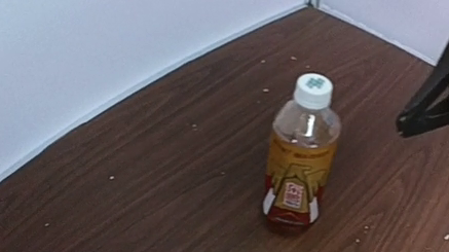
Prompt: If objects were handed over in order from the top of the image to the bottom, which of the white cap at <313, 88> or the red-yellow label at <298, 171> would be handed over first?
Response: the white cap

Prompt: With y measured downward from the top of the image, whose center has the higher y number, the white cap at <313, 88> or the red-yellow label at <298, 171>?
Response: the red-yellow label

